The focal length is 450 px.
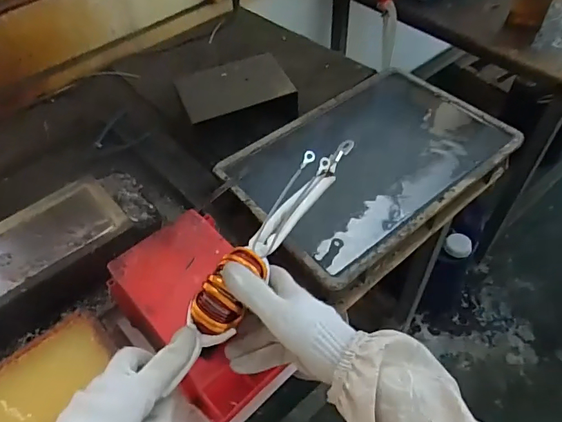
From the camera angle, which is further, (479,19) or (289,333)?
(479,19)

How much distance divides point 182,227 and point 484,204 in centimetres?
103.9

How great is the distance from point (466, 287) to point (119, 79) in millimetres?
1319

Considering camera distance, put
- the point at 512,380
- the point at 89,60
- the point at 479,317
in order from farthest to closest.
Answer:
the point at 479,317, the point at 512,380, the point at 89,60

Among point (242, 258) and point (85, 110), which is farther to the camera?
point (85, 110)

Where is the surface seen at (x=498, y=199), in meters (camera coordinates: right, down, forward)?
(0.638, -0.034, 1.337)

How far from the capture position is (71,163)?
0.835m

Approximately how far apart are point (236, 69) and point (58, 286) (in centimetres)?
52.0

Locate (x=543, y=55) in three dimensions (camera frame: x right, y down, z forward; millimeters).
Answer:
(645, -382, 1117)

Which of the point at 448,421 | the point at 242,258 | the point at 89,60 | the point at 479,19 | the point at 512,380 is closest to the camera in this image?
the point at 448,421

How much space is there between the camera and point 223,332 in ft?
1.398

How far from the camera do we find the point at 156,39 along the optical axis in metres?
1.114

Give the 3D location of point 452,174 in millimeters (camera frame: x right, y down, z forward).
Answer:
(268, -58, 710)

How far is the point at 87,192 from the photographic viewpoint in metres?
0.682

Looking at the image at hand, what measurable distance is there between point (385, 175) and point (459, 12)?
75.8cm

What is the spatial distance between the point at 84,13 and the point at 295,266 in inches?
30.74

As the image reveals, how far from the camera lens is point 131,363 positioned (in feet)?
1.241

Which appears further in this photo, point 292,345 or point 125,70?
point 125,70

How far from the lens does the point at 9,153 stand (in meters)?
0.900

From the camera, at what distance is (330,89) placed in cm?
101.2

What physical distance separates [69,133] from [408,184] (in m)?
0.667

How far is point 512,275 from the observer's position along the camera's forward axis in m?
1.570

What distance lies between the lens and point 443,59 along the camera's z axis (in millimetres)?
2123
